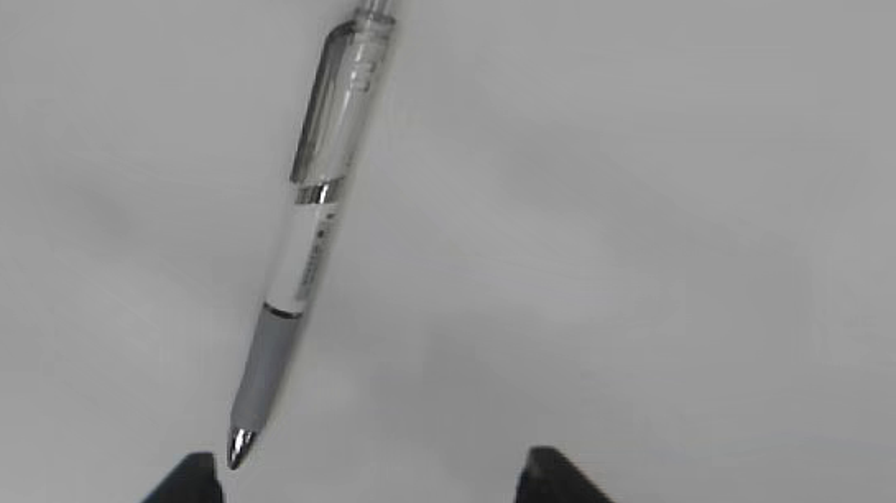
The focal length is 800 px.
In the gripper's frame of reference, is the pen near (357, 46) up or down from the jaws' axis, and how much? Up 0.047 meters.
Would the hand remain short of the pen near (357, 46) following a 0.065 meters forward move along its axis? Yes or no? Yes.
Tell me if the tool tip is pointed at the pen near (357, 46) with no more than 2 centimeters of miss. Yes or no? No.
